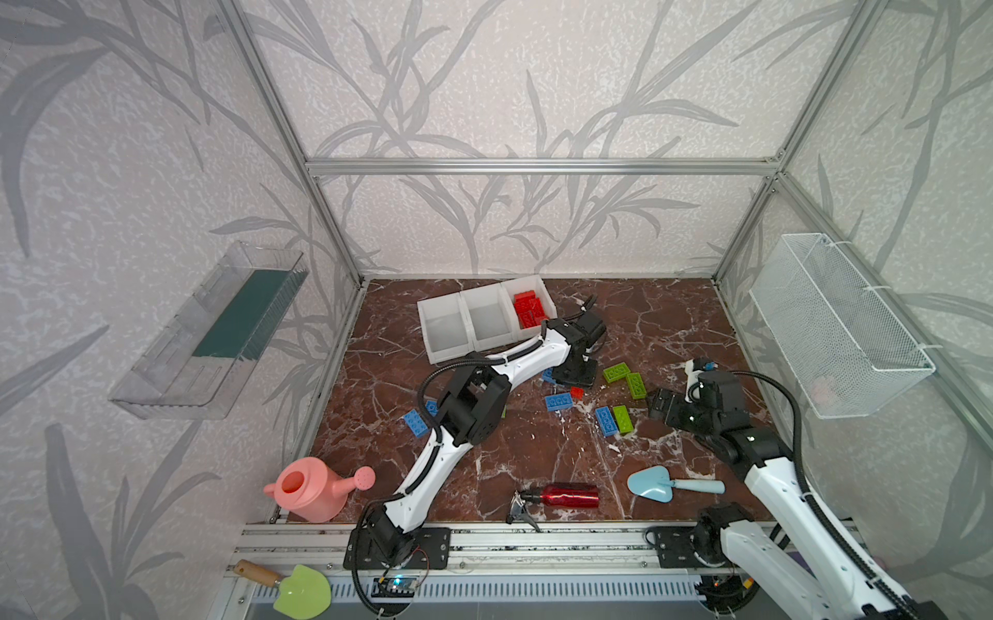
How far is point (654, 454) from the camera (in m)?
0.872
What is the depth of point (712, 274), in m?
1.269
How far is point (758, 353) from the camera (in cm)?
109.2
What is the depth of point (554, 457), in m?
0.869
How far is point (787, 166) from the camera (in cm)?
94.4
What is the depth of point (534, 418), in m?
0.930
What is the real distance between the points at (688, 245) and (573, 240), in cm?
36.2
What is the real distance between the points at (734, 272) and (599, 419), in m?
0.688
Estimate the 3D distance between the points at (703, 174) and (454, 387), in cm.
85.8
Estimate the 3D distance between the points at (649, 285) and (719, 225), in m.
0.264
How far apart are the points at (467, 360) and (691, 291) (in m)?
0.863
